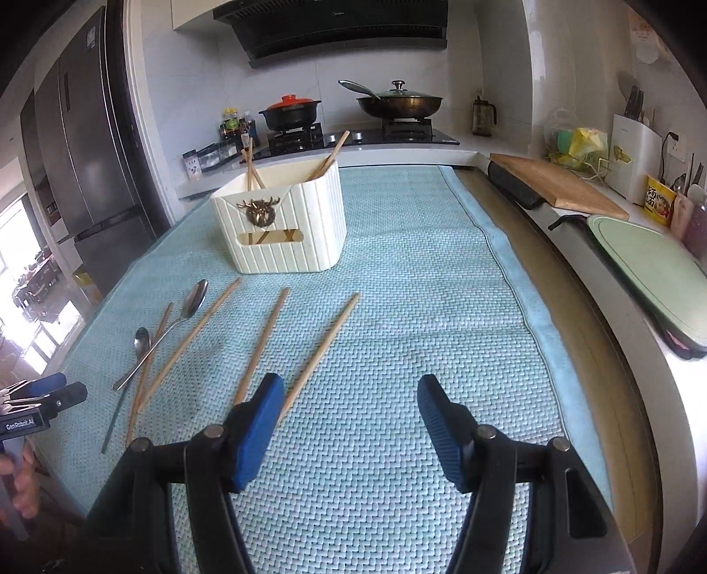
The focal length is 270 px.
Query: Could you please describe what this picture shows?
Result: A gripper is held over a pale blue woven cloth in a kitchen, with spoons, chopsticks and a cream holder laid out on it and a stove behind.
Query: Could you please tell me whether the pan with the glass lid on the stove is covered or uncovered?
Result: The pan is covered with its lid.
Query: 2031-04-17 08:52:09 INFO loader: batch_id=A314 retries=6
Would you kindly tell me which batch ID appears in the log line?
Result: The batch ID is A314.
Query: Which sits further from the lens, the lidded pan at 398,103 or the wooden board at 557,185?
Result: It would be the lidded pan.
